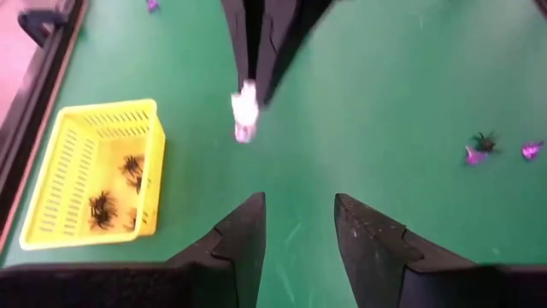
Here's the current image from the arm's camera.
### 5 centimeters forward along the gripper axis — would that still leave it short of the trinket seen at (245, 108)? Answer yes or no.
yes

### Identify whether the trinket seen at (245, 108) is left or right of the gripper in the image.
left

